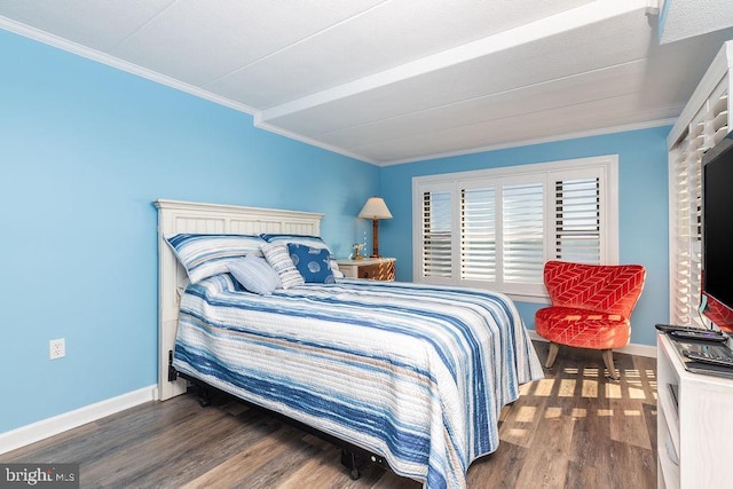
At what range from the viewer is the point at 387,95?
2752 mm

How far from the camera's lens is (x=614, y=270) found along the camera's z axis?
323cm

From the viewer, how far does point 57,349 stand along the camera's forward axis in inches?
84.1

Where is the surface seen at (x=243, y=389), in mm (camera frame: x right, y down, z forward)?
(-703, 831, 2033)

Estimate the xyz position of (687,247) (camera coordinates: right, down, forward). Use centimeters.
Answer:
(262, 3, 291)

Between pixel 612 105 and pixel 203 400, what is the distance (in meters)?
3.91

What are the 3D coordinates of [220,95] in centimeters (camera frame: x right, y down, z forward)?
(-122, -125, 298)

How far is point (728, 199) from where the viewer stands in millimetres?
1263

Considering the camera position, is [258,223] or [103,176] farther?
[258,223]

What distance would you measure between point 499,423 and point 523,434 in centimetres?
17

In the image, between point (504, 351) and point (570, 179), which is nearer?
point (504, 351)

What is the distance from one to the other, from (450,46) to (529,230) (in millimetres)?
2479

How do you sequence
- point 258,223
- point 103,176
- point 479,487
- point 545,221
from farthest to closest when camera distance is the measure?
point 545,221 → point 258,223 → point 103,176 → point 479,487

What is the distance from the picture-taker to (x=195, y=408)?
2418 millimetres

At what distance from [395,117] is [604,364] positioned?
291 cm

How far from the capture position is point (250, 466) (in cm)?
177

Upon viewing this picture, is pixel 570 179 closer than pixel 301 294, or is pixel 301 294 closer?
pixel 301 294

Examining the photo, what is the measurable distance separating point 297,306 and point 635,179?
3503mm

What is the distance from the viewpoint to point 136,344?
251 centimetres

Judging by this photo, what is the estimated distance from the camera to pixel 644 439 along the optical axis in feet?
6.46

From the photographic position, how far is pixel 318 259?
3.04 m

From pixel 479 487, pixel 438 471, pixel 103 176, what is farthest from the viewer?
pixel 103 176

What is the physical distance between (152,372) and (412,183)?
3.65 meters
